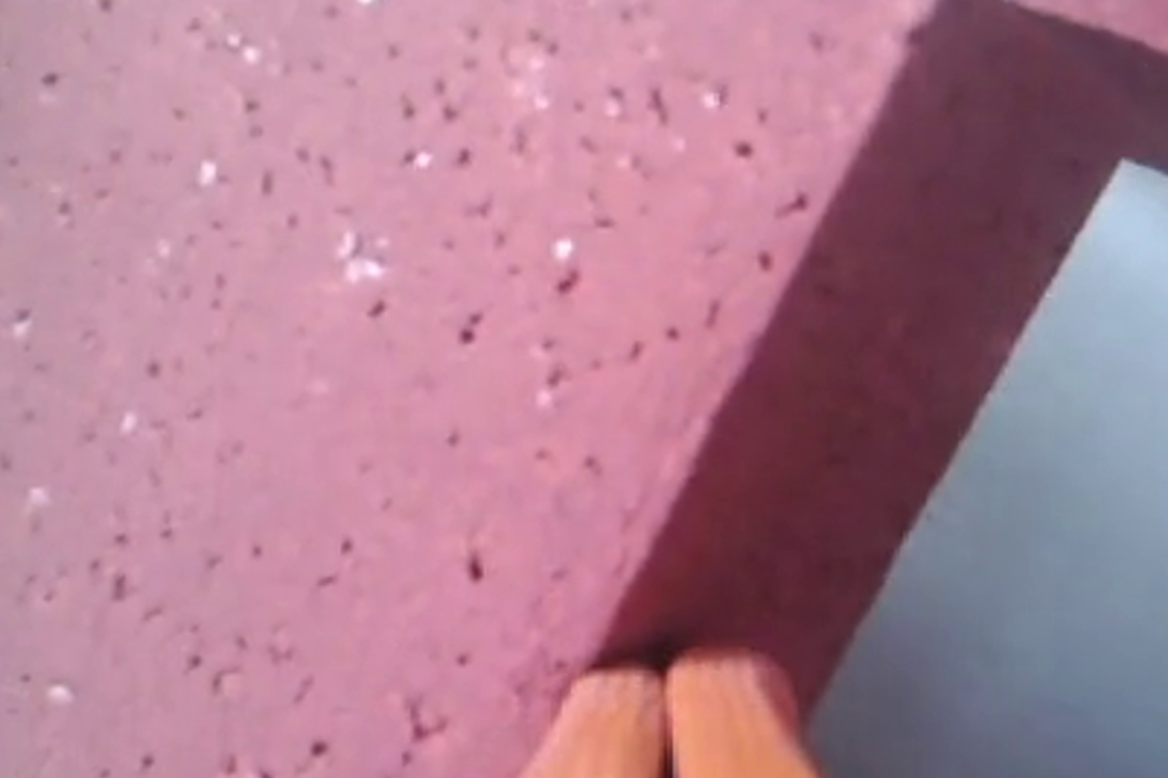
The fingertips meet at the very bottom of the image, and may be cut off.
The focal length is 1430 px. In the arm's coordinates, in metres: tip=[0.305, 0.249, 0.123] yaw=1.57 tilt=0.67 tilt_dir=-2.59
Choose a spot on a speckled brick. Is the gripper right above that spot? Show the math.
Speckled brick: at (353, 202)
Going straight down, the gripper lands at: (961, 717)
Error right in the image ≈ -0.025 m
Error up in the image ≈ 0.047 m
Image right, in the arm's axes = (cos(yaw), sin(yaw)) = (cos(1.57), sin(1.57)) = (0.001, 1.000)
Image up, in the arm's axes = (-sin(yaw), cos(yaw)) = (-1.000, 0.001)
Move = error right × image right + error up × image up = -0.025 × (0.001, 1.000) + 0.047 × (-1.000, 0.001) = (-0.047, -0.025) m
Target = tip + move = (0.305, 0.249) + (-0.047, -0.025) = (0.258, 0.224) m
Distance to move = √((-0.047)² + (-0.025)²) = 0.053 m
Lined up (within 0.02 m)? 0.053 ≥ 0.02, so no
